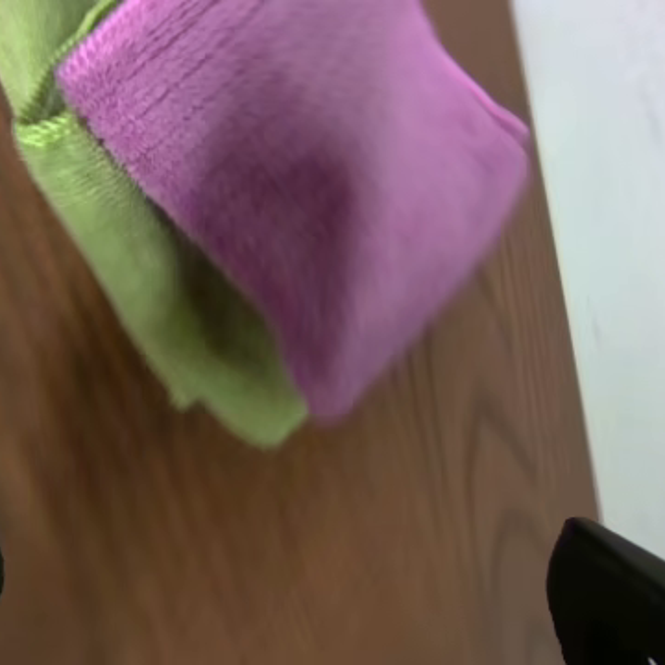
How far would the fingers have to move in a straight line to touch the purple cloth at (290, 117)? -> Around 15.2 cm.
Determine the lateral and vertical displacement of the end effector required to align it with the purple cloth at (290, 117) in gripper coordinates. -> 0.8 cm to the right, 4.9 cm up.
